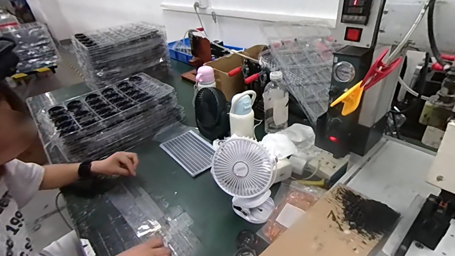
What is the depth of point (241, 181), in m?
0.572
